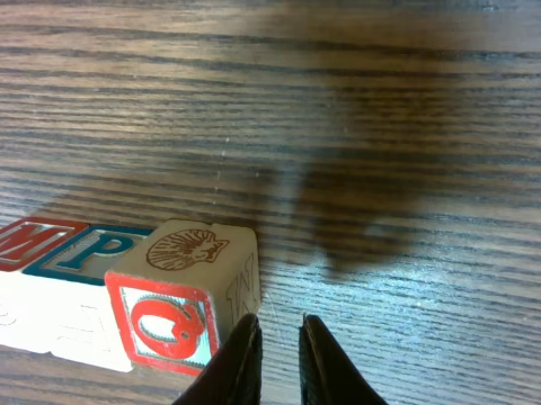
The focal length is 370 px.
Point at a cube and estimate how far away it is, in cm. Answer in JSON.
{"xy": [68, 271], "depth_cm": 10.0}
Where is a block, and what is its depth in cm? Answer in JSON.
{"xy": [183, 281], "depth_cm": 8.6}
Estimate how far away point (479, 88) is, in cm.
7.8
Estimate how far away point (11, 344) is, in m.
0.114
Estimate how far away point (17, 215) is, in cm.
13.4
